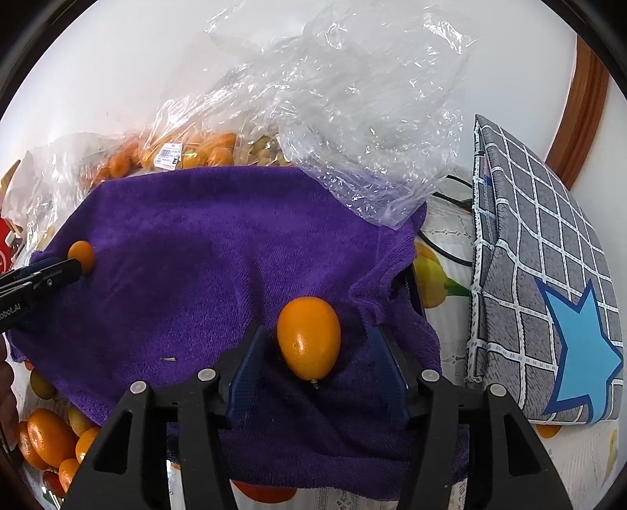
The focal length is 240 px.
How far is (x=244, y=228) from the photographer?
184 mm

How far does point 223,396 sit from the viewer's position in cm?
6.6

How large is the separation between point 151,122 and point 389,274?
41.5cm

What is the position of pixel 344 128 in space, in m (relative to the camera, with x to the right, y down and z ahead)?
(0.024, -0.125, 0.192)

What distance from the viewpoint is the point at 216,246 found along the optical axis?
171mm

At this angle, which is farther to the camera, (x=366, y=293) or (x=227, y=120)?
(x=227, y=120)

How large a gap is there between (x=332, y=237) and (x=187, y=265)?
4.36 inches

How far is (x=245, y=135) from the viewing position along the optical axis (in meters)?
0.25

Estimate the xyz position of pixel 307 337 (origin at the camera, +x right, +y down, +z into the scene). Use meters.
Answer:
(-0.005, 0.032, 0.106)

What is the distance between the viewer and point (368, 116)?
180mm

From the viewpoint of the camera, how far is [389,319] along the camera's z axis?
124mm

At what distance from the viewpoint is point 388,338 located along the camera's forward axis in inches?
3.82

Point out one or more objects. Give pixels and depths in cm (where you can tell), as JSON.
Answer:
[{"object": "egg-shaped orange fruit", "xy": [308, 336], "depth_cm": 10.6}, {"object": "blue star", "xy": [580, 348]}]

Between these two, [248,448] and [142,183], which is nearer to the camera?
[248,448]

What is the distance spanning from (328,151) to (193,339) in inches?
6.94

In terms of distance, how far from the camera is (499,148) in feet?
0.61

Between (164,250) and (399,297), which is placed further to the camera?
(164,250)

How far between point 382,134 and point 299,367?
7.23 inches
